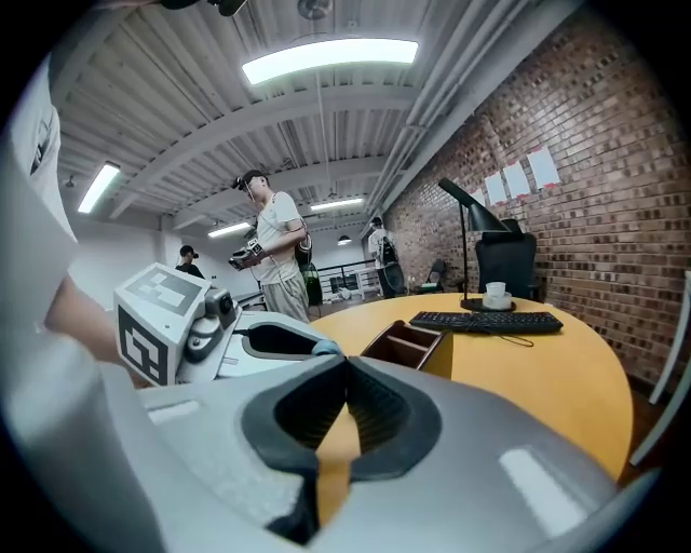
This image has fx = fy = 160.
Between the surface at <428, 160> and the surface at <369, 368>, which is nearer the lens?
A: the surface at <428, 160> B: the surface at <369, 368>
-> B
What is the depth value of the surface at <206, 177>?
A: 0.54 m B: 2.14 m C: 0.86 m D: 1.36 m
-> B
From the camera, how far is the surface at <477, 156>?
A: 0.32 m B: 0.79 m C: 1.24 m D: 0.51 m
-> C
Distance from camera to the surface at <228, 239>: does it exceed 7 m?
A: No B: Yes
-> A
